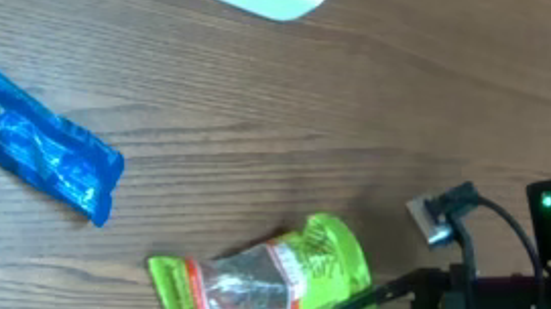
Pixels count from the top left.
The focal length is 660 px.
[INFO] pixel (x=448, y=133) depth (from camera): 0.703 m.
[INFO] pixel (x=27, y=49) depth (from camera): 0.448 m.
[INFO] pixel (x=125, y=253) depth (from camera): 0.487 m.
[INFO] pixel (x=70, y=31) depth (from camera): 0.467 m.
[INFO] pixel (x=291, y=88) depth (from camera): 0.586 m.
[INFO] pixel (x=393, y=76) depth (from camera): 0.661 m.
